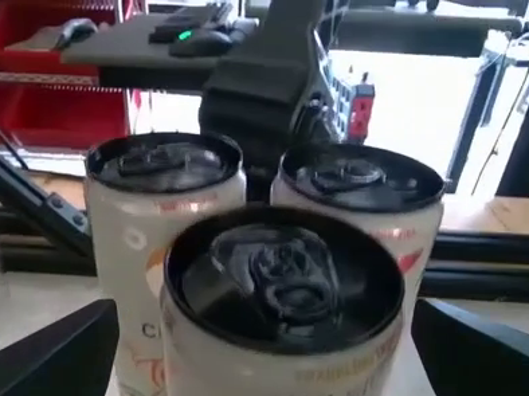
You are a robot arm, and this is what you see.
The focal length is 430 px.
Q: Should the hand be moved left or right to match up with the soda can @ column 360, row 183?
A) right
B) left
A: A
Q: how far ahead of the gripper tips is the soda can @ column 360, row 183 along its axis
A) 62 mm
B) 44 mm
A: B
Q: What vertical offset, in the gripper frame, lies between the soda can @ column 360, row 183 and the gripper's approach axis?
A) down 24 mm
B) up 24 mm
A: B
